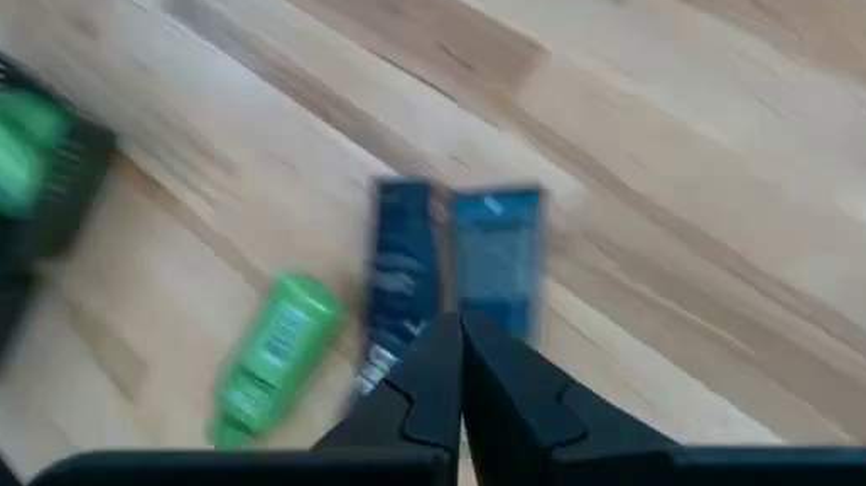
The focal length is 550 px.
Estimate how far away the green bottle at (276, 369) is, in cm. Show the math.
Real span ≈ 3.5 cm
Edges: (242, 349), (301, 384)
Span in the image = sqrt((301 - 242)^2 + (384 - 349)^2) = 69 px
Depth = focal length * real span / span in the image = 550 * 3.5 / 69 = 27.9 cm
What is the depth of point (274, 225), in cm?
30.6
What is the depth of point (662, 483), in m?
0.04
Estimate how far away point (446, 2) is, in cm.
27.5
